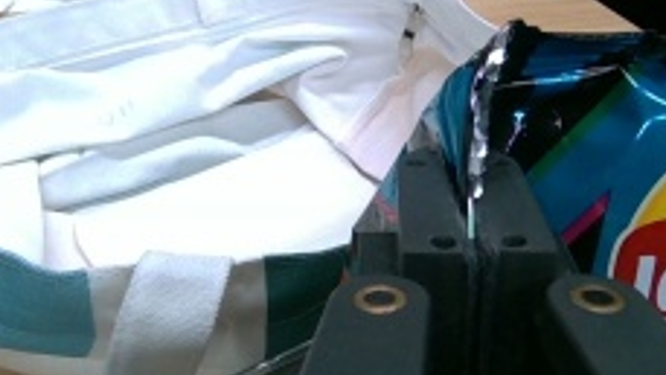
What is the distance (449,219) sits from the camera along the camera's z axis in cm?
9.0

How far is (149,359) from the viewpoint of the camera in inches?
6.57

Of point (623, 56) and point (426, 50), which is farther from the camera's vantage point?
point (426, 50)

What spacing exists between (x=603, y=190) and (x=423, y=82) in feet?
0.910

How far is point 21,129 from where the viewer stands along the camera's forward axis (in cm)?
32.6

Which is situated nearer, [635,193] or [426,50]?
[635,193]

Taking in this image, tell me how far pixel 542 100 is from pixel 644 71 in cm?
2.0

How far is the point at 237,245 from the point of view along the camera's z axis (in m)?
0.321

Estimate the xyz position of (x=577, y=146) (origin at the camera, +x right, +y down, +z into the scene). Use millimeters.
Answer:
(47, -8, 116)

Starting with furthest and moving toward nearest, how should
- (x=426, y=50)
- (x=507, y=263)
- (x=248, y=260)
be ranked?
(x=426, y=50)
(x=248, y=260)
(x=507, y=263)

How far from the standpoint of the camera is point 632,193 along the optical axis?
0.116m

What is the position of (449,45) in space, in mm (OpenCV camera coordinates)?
(66, -80, 347)

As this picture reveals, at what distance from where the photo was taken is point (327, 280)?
195 mm

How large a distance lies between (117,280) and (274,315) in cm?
4.7

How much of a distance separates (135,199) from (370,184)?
0.127 metres

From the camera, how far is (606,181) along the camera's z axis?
116mm

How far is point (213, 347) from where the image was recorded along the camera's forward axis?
18.5 cm

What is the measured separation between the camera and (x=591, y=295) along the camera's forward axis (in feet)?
0.238

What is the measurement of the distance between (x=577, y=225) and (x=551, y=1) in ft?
1.817

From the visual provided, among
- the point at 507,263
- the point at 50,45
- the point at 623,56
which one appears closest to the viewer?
the point at 507,263

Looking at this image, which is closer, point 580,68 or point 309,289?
point 580,68

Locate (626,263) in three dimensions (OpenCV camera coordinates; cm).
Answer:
(5.7, 1.5, 11.9)

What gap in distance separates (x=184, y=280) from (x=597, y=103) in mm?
112
